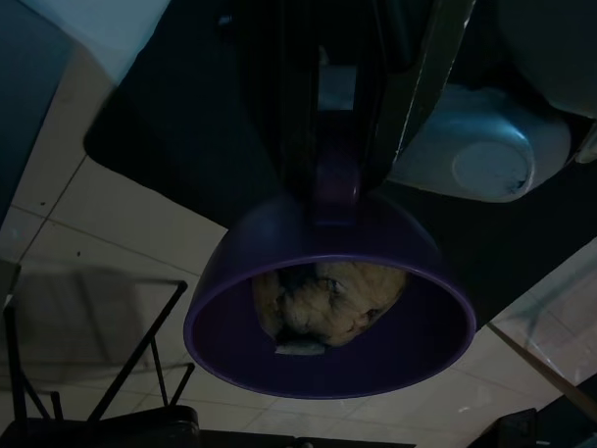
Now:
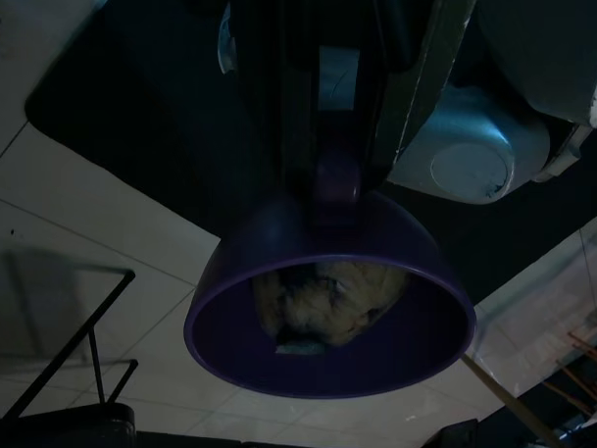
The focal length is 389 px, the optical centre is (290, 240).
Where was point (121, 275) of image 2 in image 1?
[174, 287]
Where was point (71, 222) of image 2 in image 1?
[128, 241]
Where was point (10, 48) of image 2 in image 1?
[69, 93]
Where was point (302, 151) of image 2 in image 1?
on the gripper
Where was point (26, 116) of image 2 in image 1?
[85, 150]
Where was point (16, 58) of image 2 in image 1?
[74, 101]
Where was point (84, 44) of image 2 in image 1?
[131, 81]
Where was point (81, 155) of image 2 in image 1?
[134, 180]
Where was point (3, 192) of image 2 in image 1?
[69, 219]
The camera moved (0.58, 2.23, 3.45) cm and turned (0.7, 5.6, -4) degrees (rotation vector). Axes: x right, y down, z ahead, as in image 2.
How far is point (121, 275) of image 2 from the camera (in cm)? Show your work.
Match in image 1: (174, 287)
Lens distortion: small
Corrected for the turn = (174, 287) rotated by (-0.7, -5.6, 4) degrees = (128, 284)
Disparity in y = 284 - 275 = 9 px, too small to triangulate
Depth by eye ≈ 95.4 cm
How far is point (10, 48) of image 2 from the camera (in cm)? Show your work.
Match in image 1: (69, 93)
Lens distortion: small
Corrected for the turn = (69, 93) rotated by (-0.7, -5.6, 4) degrees = (29, 72)
Disparity in y = 72 - 48 = 24 px
Pixels from centre = 72 - 240 = -168 px
Depth = (focal length * move down - pixels from centre * move ahead) / disparity = (389 * 2.23 - (-168) * 3.45) / 24 = (867.47 - (-579.6)) / 24 = 1447.07 / 24 = 60.3 cm
